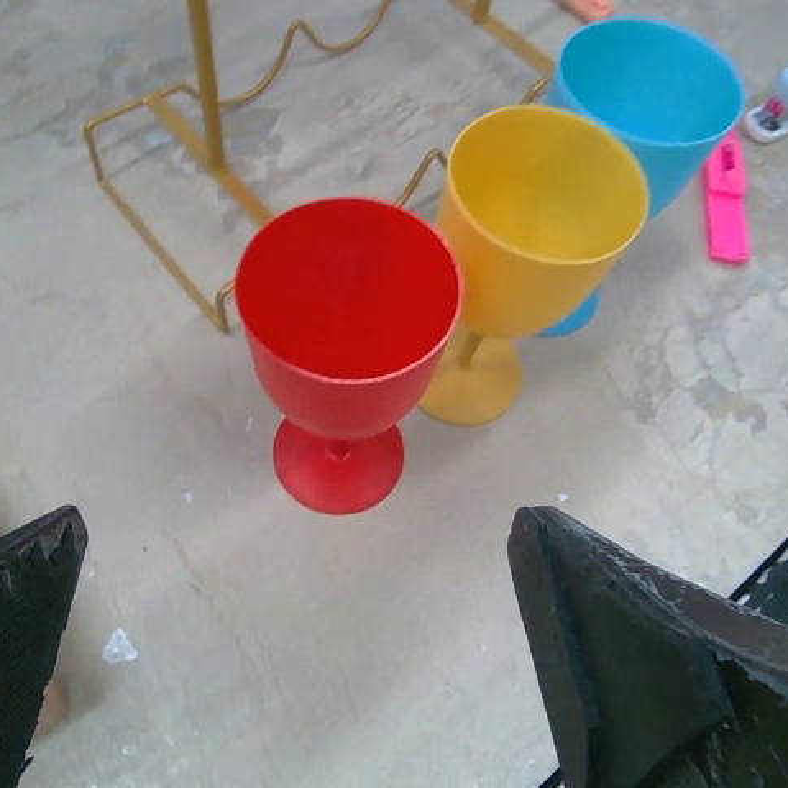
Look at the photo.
Q: If a tool sweeps the red goblet at [350, 283] leftward in the camera image, does the red goblet at [350, 283] get closer to the yellow goblet at [544, 204]?
A: no
Q: If the gripper were directly over the red goblet at [350, 283] but should be over the yellow goblet at [544, 204], which way should it shift to correct the error, right or left?
A: right
Q: Which way should the camera turn, left or right, for the rack at [161, 110] to leave the frame before whatever is at the centre of the current view does?
A: right
